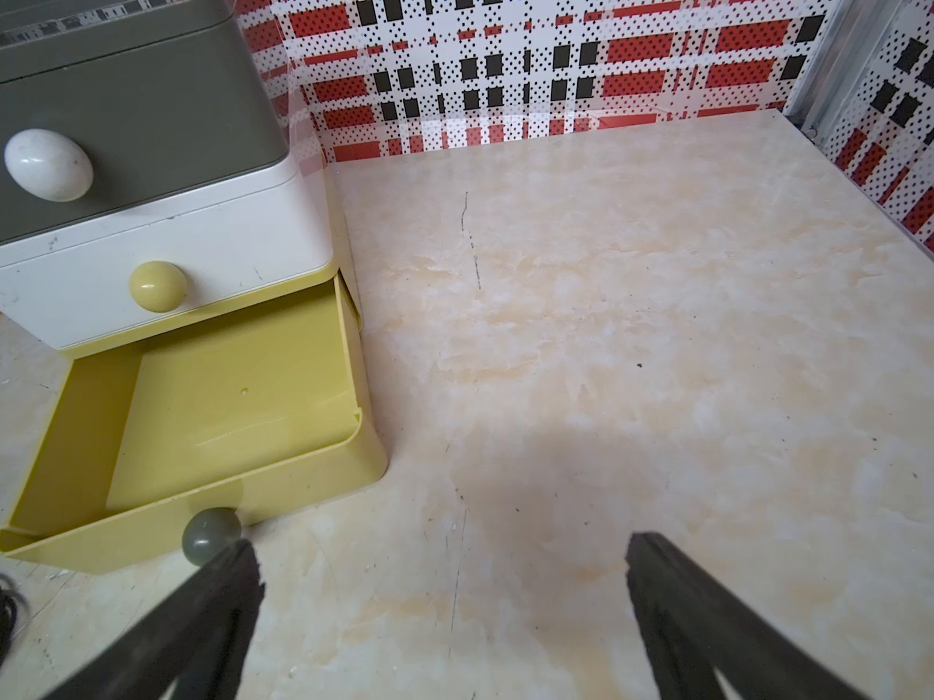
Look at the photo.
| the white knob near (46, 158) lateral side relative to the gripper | Left. |
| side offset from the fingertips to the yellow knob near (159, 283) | Left 16.7 cm. |
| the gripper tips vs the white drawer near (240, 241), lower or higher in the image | Lower. |
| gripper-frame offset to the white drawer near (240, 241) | Left 12.7 cm, up 3.2 cm, forward 18.1 cm. |
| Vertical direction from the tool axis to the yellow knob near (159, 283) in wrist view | Up. |
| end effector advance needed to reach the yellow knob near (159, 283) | 15.6 cm. |
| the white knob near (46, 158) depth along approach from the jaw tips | 12.5 cm. |
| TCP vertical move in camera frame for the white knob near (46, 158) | Up. |
